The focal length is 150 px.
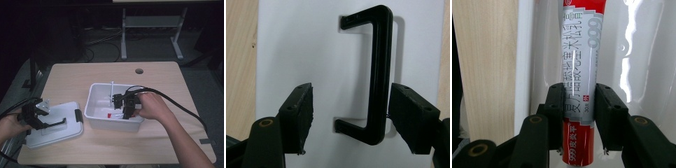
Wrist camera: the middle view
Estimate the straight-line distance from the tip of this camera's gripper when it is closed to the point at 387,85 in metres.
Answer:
0.026

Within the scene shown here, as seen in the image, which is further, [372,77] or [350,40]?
[350,40]

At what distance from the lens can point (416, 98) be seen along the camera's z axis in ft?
0.259

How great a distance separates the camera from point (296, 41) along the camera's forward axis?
5.72 inches

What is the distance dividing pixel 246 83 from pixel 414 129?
0.189m

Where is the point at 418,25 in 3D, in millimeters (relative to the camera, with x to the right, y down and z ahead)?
(72, -52, 135)

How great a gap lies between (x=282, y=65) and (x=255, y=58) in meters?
0.059

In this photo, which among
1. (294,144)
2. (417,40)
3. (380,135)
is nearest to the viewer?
(294,144)

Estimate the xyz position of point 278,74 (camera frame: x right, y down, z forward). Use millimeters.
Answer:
(-58, -9, 149)

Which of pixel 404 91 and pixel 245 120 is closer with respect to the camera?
pixel 404 91

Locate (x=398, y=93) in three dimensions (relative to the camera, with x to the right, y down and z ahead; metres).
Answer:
(0.037, 0.006, 0.093)

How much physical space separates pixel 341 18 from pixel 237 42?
0.439 ft

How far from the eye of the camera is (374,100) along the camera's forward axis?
0.375 feet

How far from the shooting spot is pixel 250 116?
0.617 ft

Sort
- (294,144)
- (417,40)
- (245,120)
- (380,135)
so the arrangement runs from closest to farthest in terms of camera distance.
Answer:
1. (294,144)
2. (380,135)
3. (417,40)
4. (245,120)

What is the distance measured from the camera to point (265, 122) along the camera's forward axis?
66 mm

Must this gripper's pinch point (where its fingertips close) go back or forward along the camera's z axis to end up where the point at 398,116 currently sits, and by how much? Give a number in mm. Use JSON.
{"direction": "back", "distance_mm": 22}

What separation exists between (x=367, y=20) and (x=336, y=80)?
5.8 cm

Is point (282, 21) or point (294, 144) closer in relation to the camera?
point (294, 144)

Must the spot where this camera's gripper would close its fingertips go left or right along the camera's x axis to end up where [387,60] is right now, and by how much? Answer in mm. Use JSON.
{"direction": "right", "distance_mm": 26}

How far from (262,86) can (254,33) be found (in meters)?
0.075

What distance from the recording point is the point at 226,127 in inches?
7.61

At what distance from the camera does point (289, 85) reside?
148 millimetres

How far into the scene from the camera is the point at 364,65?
0.141 meters

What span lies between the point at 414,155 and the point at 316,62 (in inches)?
5.01

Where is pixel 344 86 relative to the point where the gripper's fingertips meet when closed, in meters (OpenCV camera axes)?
(-0.004, -0.004, 0.031)

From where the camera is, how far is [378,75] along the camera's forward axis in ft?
0.368
